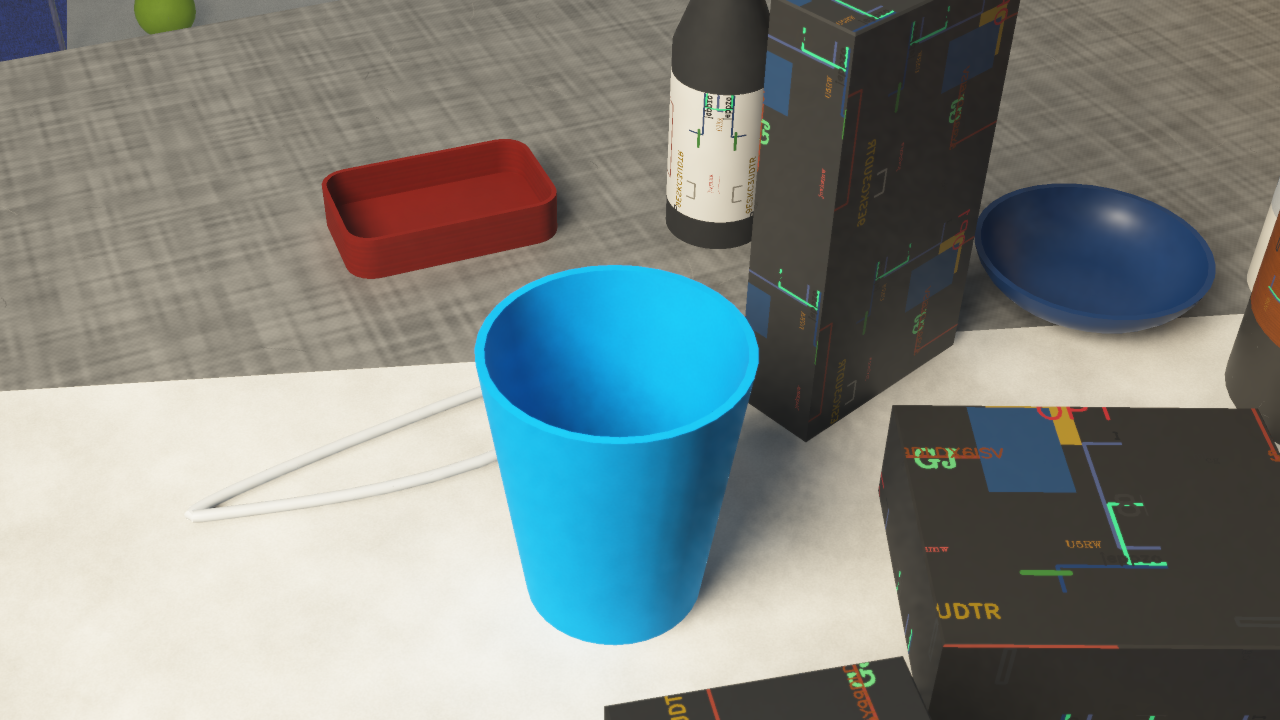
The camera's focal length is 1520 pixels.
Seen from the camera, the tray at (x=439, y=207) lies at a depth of 28.3 inches.
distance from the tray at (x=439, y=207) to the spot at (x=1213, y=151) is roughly 15.6 inches
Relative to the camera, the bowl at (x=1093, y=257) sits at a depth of 27.4 inches.
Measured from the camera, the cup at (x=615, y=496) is 18.1 inches away.
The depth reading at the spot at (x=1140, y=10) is 35.5 inches.
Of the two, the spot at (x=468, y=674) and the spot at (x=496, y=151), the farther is the spot at (x=496, y=151).
